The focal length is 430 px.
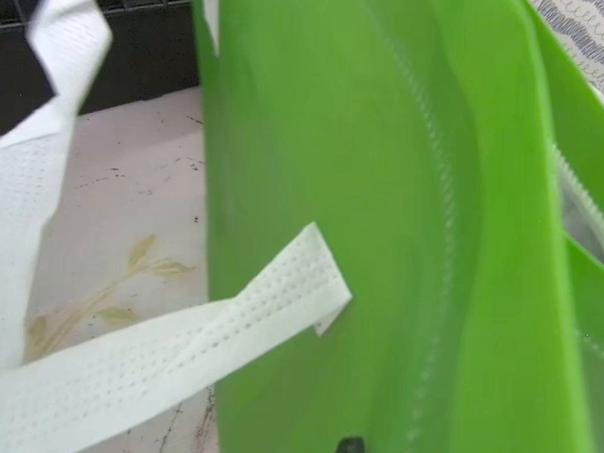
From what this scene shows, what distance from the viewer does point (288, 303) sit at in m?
0.116

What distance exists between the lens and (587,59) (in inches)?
24.94

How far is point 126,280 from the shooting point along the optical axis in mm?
315

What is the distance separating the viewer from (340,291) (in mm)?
113

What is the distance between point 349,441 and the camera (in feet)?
0.297

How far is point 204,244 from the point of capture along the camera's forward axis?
0.338 m

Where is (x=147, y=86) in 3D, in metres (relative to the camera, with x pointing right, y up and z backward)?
(-0.125, 0.110, -0.382)

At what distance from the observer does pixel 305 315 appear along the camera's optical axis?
115mm

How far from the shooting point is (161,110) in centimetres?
39.8

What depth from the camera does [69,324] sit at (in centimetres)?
29.6

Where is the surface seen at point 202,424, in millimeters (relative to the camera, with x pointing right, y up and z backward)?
(-58, -113, -277)

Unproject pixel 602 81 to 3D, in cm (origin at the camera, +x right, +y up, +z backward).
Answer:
(49.1, 22.2, -63.0)
